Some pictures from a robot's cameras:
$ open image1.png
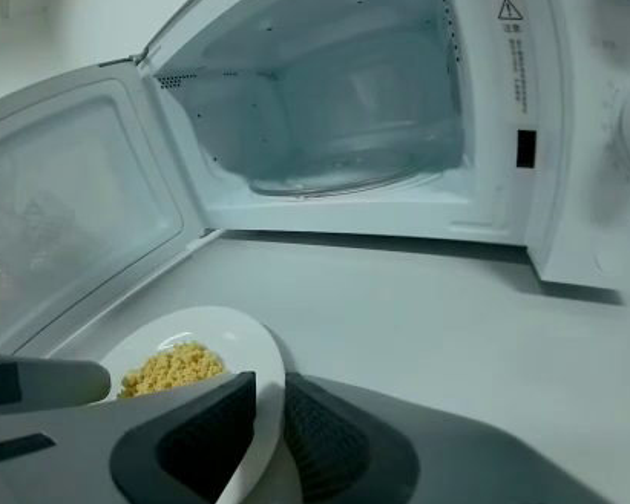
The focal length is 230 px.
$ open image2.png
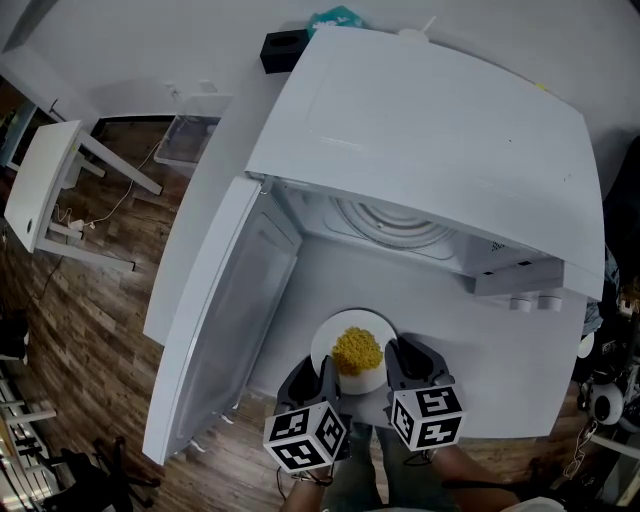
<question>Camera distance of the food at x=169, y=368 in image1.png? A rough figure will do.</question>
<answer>It's about 121 millimeters away.</answer>
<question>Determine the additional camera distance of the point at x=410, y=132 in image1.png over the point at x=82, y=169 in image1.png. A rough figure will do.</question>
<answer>Roughly 205 millimeters.</answer>
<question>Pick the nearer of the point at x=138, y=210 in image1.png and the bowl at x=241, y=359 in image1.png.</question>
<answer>The bowl at x=241, y=359 in image1.png is closer.</answer>
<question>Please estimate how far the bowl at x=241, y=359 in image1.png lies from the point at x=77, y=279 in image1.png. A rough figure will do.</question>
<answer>I'd say 201 millimeters.</answer>
